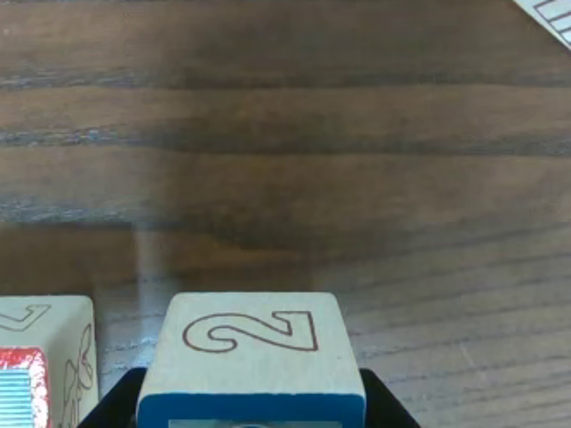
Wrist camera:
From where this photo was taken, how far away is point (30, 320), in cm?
10.2 cm
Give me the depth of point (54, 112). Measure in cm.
11.3 cm
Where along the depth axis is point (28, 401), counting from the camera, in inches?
3.6 in
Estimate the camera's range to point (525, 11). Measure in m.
0.120 m
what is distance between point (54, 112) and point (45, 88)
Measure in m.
0.005 m
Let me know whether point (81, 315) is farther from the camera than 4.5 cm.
yes
